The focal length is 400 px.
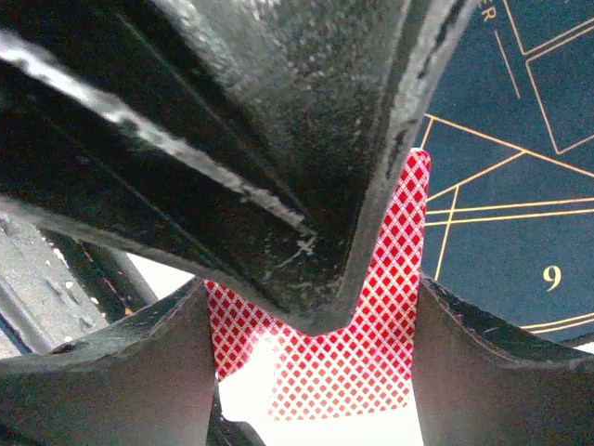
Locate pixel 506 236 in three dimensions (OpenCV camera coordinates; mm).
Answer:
(133, 8, 247)

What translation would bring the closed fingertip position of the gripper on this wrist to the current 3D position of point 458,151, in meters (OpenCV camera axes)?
(0.092, -0.061, 0.087)

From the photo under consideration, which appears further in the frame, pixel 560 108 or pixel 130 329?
pixel 560 108

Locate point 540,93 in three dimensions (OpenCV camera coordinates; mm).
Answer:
(144, -76, 228)

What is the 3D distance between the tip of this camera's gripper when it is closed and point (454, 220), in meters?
0.135

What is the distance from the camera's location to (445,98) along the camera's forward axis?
0.751ft

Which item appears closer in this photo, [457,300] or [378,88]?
[378,88]

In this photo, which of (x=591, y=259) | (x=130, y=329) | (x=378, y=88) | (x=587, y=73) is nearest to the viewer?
(x=378, y=88)

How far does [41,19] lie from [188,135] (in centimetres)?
1.9

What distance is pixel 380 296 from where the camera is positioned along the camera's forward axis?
0.115 metres

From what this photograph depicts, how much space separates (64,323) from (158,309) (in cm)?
20.8

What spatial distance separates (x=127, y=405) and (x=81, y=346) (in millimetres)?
53

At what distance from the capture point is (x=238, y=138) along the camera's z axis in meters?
0.056

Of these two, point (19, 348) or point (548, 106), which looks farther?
point (19, 348)

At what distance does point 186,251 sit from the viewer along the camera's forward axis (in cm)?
6.8

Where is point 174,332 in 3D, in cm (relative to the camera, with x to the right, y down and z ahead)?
(-2.7, 2.4, 9.0)

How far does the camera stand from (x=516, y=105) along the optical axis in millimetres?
229

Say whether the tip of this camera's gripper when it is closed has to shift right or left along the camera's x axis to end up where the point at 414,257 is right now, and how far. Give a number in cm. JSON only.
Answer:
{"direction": "right", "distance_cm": 2.7}

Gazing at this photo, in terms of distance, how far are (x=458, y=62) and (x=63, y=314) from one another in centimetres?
29.1

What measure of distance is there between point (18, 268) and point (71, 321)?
0.046 m

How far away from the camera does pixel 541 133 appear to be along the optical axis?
23.3 cm

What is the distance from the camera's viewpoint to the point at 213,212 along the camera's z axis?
0.064 m

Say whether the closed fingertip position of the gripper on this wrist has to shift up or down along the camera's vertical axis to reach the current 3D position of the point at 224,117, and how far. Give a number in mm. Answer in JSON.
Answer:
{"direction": "up", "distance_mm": 32}

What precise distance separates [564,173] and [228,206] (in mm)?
250

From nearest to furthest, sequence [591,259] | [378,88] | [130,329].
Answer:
[378,88] → [130,329] → [591,259]

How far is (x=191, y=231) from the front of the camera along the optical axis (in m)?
0.068

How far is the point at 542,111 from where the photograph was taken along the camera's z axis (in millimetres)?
230
